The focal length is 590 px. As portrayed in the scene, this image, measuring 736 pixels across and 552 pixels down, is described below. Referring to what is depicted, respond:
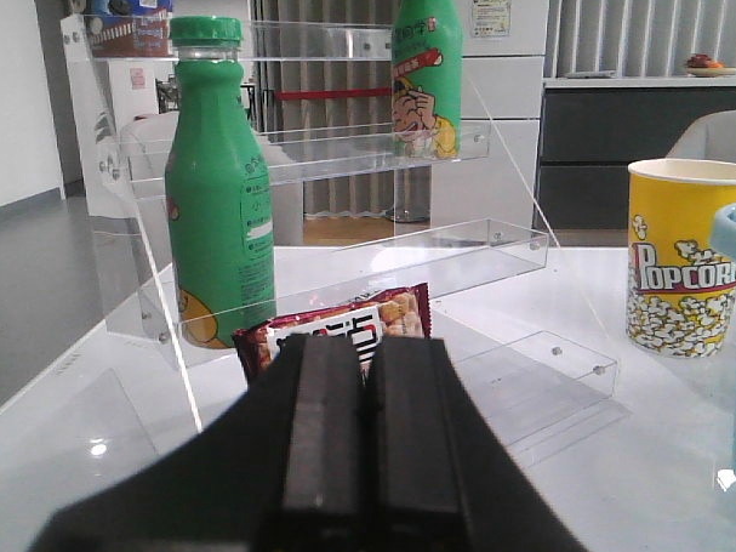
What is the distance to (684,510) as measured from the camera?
0.39m

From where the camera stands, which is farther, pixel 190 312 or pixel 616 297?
pixel 616 297

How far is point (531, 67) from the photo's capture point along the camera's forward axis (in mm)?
3099

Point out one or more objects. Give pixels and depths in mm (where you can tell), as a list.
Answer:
- popcorn cup (685, 252): 541 mm
- maroon-edged snack bag (341, 331)

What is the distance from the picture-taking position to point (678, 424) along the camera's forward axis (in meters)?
0.48

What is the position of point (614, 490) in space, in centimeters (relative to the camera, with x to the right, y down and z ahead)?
(16.4, 14.2, 40.8)

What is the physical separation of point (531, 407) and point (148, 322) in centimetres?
31.2

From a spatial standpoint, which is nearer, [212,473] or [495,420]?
[212,473]

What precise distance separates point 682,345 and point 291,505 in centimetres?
59.3

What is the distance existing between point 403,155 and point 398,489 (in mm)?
465

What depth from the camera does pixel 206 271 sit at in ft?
1.22

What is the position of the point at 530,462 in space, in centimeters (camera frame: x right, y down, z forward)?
(11.6, 13.3, 43.7)

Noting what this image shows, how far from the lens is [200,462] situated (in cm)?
7.5

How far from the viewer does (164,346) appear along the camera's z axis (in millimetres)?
372

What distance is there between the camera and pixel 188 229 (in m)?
0.37

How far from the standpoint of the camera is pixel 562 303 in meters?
0.72

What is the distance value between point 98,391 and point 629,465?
442mm

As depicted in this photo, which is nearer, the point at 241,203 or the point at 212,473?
the point at 212,473
